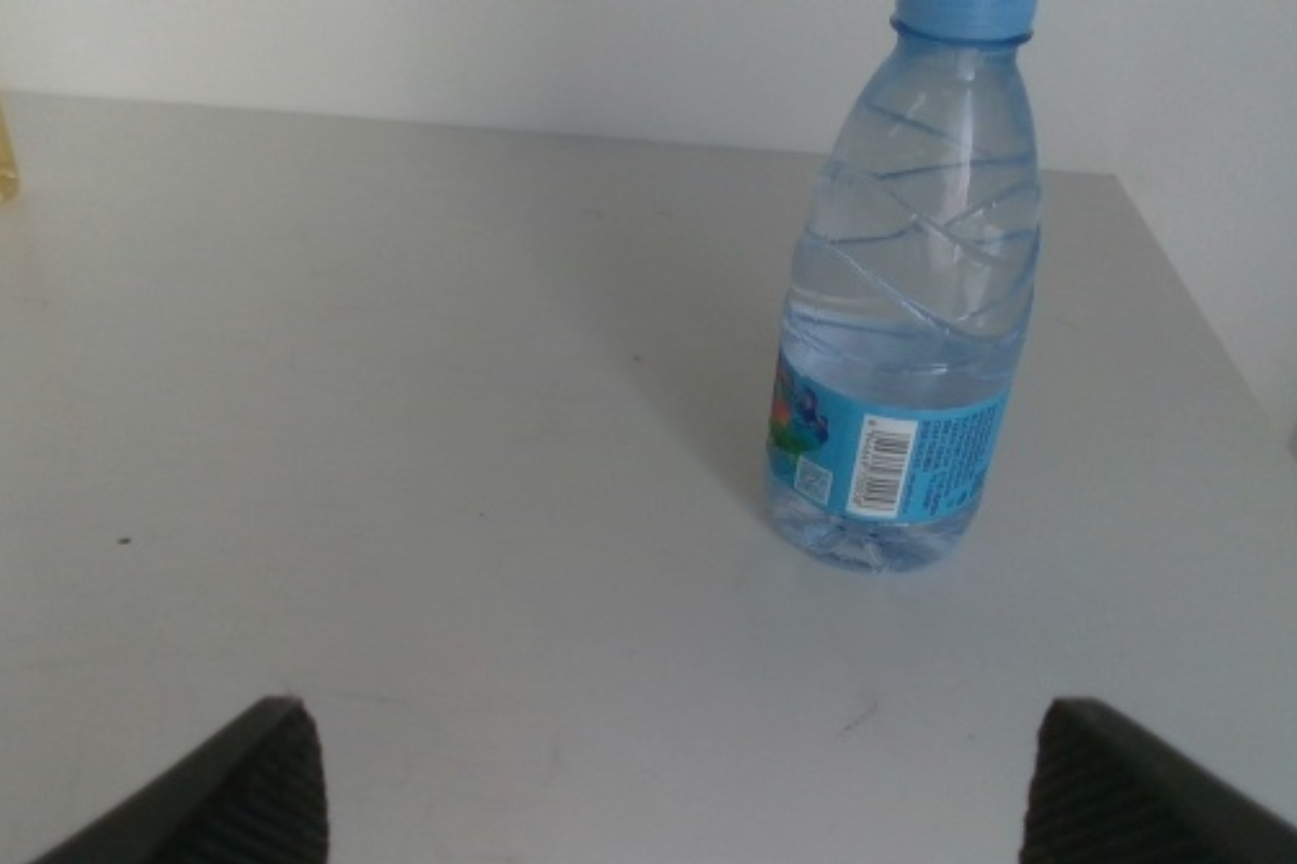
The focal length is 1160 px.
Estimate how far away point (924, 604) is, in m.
0.34
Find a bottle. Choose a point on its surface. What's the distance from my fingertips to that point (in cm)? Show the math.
Where the fingertips would meet: pixel (676, 785), depth: about 11.9 cm
Bottle: pixel (911, 295), depth: about 28.4 cm
Forward = object depth - fingertip depth = 28.4 - 11.9 = 16.5 cm
Right of the fingertips: about 6.8 cm
Down from the fingertips: about -7.5 cm
Distance = sqrt(forward^2 + right^2 + down^2) = sqrt(16.5^2 + 6.8^2 + (-7.5)^2) = 19.4 cm
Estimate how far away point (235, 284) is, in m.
0.48
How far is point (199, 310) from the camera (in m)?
0.46
